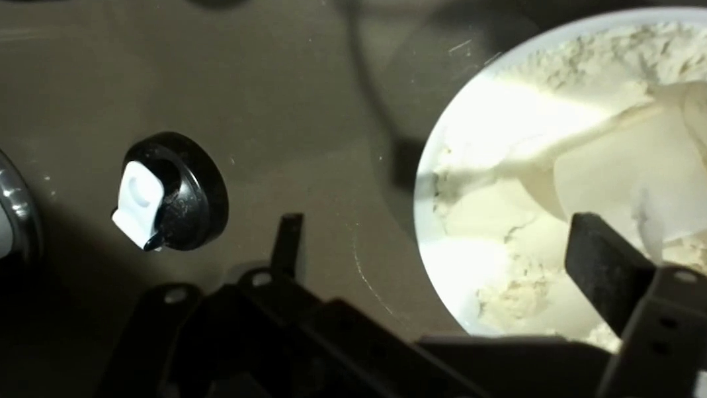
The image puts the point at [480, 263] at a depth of 21.8 centimeters.
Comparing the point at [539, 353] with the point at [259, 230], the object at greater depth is the point at [259, 230].
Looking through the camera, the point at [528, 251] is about 21.7 centimeters away.
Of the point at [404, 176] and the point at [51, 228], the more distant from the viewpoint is the point at [51, 228].
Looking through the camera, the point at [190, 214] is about 36.1 centimeters away.
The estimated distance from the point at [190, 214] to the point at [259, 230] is 5.2 centimeters.
